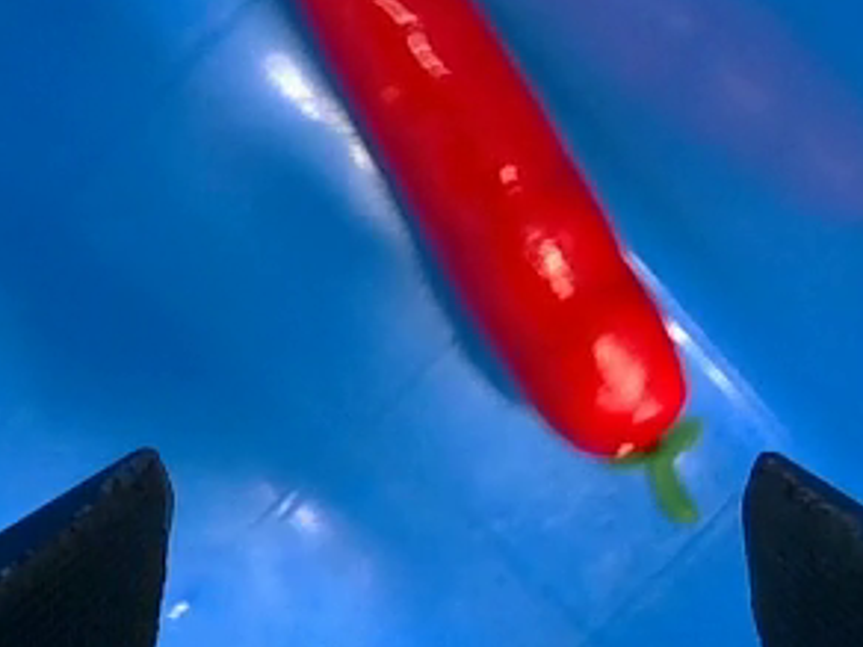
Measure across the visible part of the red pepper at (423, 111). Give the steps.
Actual size ≈ 2.9 cm
Opposite edges: (373, 142), (510, 61)
Apparent size = √((510 − 373)² + (142 − 61)²) = 159 px
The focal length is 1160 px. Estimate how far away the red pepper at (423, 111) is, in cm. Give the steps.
Depth = focal length × actual size ÷ apparent size = 1160 × 2.9 ÷ 159 = 21.2 cm
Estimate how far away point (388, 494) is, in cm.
24.2
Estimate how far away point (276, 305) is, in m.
0.226
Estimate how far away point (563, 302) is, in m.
0.212
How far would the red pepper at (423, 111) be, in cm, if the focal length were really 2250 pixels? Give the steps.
Depth = focal length × actual size ÷ apparent size = 2250 × 2.9 ÷ 159 = 41.0 cm
